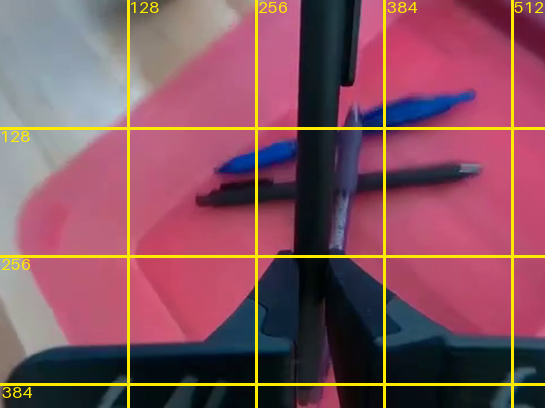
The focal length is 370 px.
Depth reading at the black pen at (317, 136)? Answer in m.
0.087 m.
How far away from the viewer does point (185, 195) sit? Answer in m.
0.212 m.
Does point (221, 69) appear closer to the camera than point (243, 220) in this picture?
No.
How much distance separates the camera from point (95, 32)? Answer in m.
0.262 m.
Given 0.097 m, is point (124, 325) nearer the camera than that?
No.
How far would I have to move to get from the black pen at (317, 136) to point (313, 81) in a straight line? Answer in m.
0.013 m.
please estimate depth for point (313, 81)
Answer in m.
0.083 m.
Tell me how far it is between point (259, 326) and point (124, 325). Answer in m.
0.160 m.
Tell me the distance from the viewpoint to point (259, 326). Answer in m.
0.064 m.
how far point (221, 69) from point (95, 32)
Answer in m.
0.106 m.
